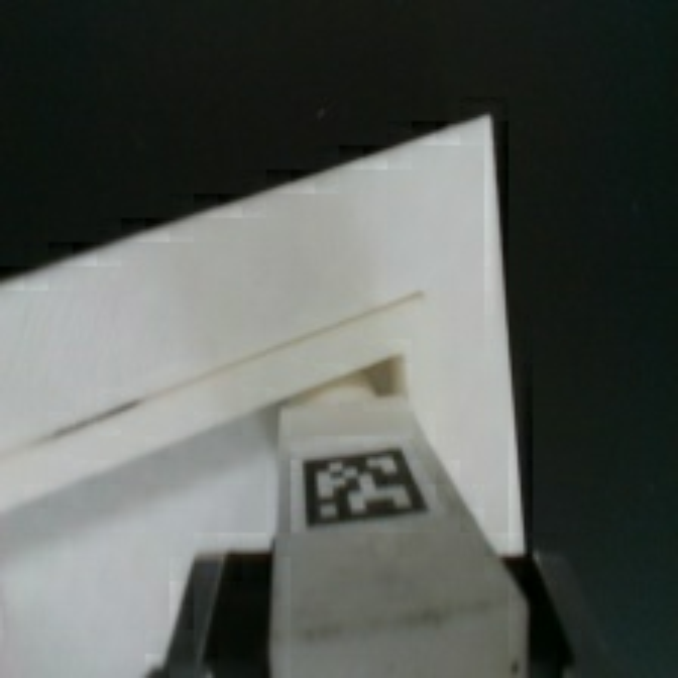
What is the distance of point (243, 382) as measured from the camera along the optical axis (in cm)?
11.6

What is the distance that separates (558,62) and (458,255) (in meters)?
0.06

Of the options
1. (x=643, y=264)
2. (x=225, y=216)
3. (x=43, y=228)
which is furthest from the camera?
(x=643, y=264)

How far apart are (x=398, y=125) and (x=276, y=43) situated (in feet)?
0.12

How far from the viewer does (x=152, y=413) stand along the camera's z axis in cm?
11.4

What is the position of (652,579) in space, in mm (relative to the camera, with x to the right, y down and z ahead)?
(109, 49, 169)

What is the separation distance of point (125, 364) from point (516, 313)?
4.46 inches

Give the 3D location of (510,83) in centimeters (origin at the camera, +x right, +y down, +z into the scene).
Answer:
(5.0, -4.3, 14.5)

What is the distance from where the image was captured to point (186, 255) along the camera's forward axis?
11.1 centimetres

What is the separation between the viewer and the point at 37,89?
129 mm

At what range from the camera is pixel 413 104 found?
14.2cm

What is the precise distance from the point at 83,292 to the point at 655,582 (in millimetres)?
188

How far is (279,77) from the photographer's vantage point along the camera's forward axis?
0.448ft

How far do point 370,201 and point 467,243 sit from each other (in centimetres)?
2.5

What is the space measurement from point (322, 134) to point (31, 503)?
104 millimetres

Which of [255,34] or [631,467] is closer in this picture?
[255,34]

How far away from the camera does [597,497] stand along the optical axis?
16.2cm

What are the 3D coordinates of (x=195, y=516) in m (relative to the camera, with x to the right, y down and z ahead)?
(-0.045, 0.031, 0.145)

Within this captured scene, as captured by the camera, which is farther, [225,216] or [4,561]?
[4,561]

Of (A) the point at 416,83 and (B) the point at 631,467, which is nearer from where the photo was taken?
(A) the point at 416,83

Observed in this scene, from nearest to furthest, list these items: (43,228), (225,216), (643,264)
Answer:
(225,216), (43,228), (643,264)

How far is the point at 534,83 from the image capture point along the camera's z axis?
14.6 cm

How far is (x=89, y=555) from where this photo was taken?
0.14 m
